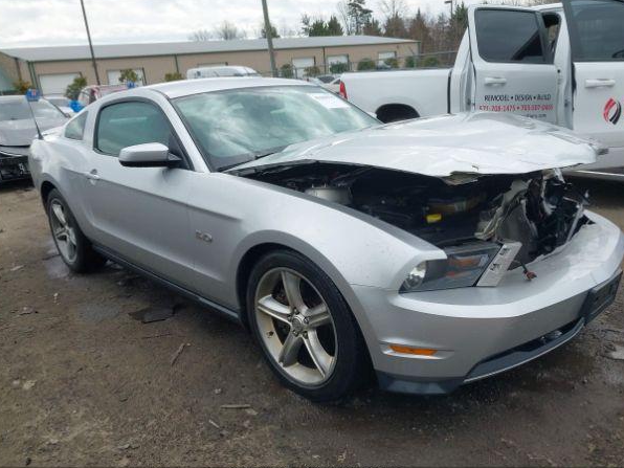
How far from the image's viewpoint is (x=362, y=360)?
2.40 meters

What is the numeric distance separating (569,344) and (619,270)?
0.59 m

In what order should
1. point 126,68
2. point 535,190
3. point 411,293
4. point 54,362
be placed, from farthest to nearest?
point 126,68, point 54,362, point 535,190, point 411,293

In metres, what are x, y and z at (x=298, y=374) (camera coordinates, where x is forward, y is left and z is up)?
(2.76, 0.07, -0.71)

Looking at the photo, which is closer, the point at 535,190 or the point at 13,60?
the point at 535,190

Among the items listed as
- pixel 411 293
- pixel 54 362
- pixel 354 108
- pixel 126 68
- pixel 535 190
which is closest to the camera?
pixel 411 293

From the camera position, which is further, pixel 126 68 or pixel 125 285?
pixel 126 68

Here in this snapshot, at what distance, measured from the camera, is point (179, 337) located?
3567 millimetres

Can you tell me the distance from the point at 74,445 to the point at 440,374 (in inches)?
68.0

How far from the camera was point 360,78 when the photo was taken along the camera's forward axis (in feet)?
22.7

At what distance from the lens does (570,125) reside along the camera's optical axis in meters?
5.25

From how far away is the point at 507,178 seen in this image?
9.37 feet

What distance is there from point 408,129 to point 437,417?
1.54m

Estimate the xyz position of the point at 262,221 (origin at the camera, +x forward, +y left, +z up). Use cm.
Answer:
(264, 24, 6)

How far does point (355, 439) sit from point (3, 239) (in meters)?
5.57

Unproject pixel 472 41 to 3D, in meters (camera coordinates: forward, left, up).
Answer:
(5.66, -1.68, 2.01)

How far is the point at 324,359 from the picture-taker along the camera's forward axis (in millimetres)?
2618

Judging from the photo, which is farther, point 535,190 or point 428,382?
point 535,190

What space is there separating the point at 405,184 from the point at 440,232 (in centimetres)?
38

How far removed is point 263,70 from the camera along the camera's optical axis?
46.5 meters

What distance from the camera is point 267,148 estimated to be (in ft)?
11.2

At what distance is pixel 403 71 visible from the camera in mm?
6658

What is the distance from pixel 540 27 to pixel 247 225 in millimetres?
4686
